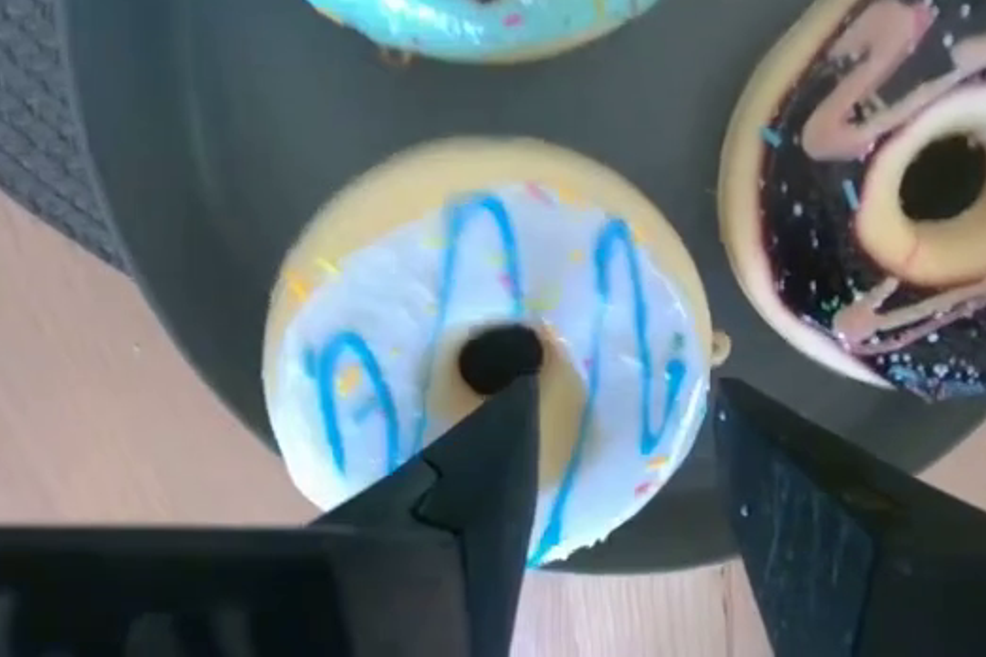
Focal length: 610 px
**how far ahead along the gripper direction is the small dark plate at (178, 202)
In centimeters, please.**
I'd say 1.8 cm.

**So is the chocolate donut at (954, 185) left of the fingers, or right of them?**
The answer is right.

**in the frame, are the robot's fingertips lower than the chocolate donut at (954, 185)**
Yes.

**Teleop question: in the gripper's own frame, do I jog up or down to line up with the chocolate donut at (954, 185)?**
Move up.

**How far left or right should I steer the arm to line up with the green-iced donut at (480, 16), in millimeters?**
24 mm left, more or less.

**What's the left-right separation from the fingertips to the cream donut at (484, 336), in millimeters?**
Close to 25 mm left.

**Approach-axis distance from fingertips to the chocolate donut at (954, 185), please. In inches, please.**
Something like 0.6 in.

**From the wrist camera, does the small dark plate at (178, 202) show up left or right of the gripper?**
Left, as far as I can tell.

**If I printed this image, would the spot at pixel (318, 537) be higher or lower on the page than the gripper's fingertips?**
In the image, the spot at pixel (318, 537) appears lower than the gripper's fingertips.

